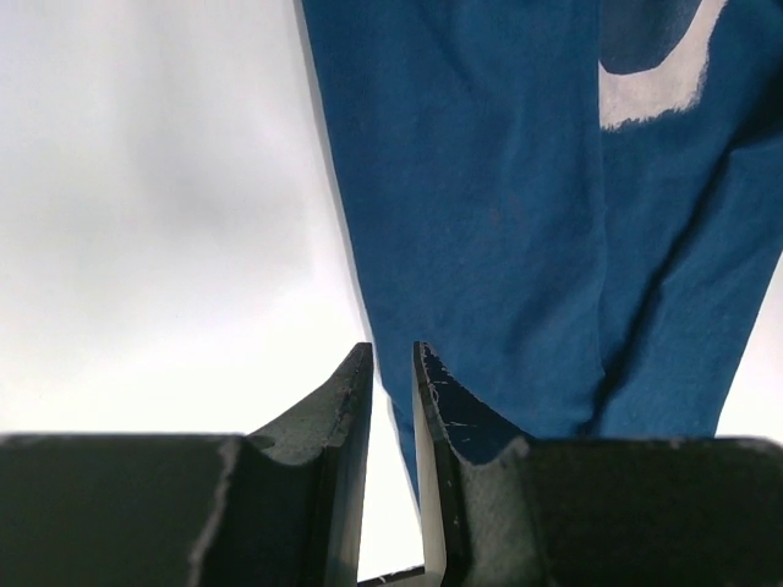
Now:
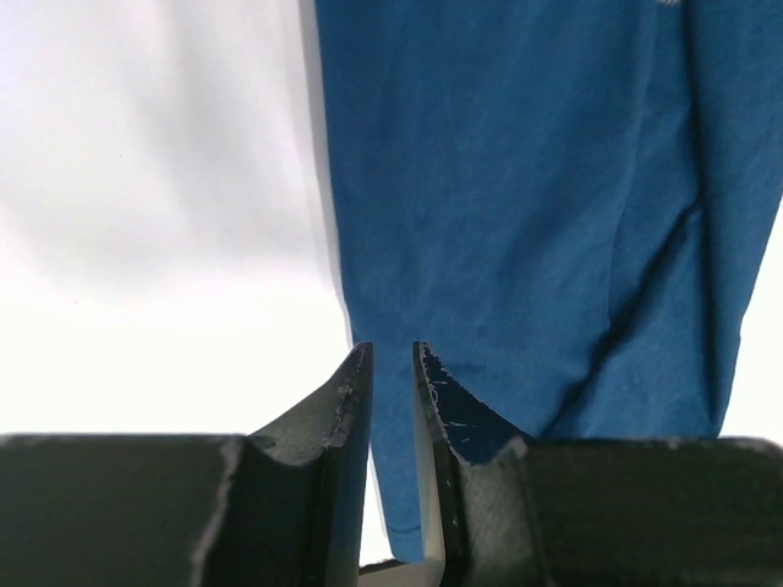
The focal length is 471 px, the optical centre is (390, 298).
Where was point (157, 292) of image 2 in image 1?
[241, 314]
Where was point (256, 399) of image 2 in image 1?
hidden
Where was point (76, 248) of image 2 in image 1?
[178, 273]
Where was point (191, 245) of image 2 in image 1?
[277, 272]
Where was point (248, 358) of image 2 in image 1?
[312, 375]
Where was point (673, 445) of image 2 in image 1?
on the gripper
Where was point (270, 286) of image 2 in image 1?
[339, 311]
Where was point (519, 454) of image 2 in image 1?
on the gripper
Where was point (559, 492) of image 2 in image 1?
on the gripper
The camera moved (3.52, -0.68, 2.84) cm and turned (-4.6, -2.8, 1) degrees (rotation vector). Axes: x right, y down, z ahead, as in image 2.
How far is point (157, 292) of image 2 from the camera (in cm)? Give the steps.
In image 1: (241, 314)
Lens distortion: small
Corrected for the turn = (241, 314) rotated by (4.6, 2.8, -1) degrees = (266, 279)
Parallax in x = 266 - 157 = 109 px
Pixels from centre = 266 - 390 = -124 px
Depth = (focal length * move right - pixels from centre * move ahead) / parallax = (471 * 3.52 - (-124) * 2.84) / 109 = (1657.92 - (-352.16)) / 109 = 2010.08 / 109 = 18.4 cm
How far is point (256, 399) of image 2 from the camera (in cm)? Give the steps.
In image 1: hidden, so can't triangulate
Depth by eye: about 21.2 cm
